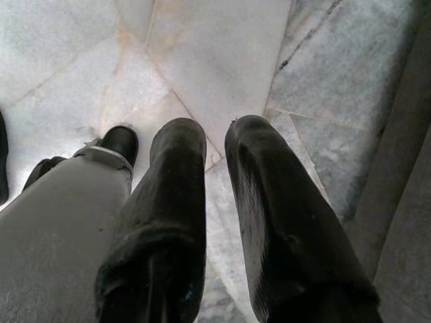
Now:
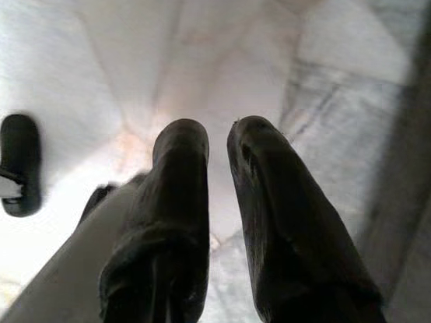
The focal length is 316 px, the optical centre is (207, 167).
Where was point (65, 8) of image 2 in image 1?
out of view
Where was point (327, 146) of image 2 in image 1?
[334, 55]
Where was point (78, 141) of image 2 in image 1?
[73, 36]
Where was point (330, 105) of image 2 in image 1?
[339, 9]
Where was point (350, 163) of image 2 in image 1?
[358, 74]
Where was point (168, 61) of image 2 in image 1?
out of view
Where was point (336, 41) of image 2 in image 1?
out of view
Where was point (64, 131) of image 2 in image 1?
[58, 24]
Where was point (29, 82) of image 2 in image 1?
out of view
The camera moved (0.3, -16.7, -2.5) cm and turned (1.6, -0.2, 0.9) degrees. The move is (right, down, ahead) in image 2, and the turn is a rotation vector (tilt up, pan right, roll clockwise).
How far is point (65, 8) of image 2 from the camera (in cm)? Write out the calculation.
Same point in image 1: out of view, so can't triangulate
Depth by eye: about 57.2 cm
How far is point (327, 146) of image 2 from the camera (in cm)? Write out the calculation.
Same point in image 1: (334, 55)
Lens distortion: small
With the camera's turn undone = (334, 55) rotated by (-1.6, 0.2, -0.9) degrees = (332, 63)
Disparity in y = 63 - 146 = -83 px
Pixels from centre = 63 - 167 = -104 px
Depth = (focal length * move down - pixels from centre * move ahead) / disparity = (316 * (-16.7) - (-104) * (-2.5)) / (-83) = (-5277.2 - 260) / (-83) = -5537.2 / (-83) = 66.7 cm
